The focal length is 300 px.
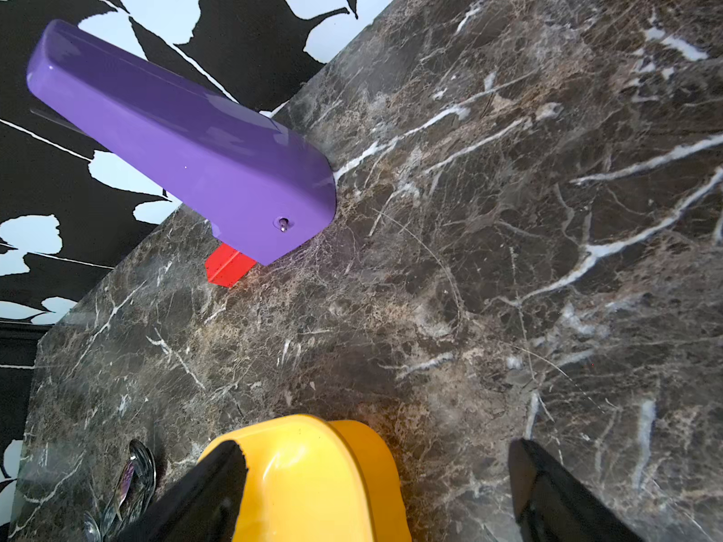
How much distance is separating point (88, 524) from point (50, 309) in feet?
1.523

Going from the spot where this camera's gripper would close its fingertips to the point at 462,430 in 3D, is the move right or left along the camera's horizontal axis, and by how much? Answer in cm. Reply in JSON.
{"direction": "right", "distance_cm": 6.4}

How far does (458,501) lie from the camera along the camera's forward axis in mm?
190

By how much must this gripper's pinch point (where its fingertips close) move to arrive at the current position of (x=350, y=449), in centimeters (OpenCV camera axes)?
(-1.1, 4.3, 7.9)

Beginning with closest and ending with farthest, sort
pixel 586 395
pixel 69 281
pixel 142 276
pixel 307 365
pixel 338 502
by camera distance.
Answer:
pixel 586 395 < pixel 338 502 < pixel 307 365 < pixel 142 276 < pixel 69 281

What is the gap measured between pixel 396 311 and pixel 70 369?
67.1 cm

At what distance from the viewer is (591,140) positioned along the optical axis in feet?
0.648

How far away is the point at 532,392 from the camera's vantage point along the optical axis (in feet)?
0.600

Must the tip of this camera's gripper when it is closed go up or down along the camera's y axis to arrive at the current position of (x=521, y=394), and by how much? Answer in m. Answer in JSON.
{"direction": "down", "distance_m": 0.020}

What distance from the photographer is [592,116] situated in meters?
0.201

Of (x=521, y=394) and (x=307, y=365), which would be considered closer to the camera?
(x=521, y=394)

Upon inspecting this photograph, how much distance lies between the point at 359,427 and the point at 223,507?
0.477 feet

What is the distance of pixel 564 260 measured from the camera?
7.49 inches

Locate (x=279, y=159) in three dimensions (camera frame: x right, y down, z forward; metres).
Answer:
(-0.070, -0.089, 0.266)

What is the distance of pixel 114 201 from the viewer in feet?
1.634

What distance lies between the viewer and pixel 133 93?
19.8cm

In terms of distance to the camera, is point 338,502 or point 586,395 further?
point 338,502

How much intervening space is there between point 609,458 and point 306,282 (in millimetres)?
256

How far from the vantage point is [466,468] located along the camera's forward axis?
7.58 inches

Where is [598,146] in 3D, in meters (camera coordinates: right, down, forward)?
(0.156, -0.076, 0.195)

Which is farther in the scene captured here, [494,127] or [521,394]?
[494,127]

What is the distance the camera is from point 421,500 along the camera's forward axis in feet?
0.665

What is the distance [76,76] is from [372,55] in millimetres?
257

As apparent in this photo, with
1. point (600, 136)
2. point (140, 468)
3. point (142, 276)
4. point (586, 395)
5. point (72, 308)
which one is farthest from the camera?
point (72, 308)

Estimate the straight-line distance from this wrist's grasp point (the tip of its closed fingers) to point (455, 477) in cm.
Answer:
13.8

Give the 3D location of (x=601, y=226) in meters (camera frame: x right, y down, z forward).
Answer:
(0.150, -0.026, 0.184)

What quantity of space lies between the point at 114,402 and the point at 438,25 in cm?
62.0
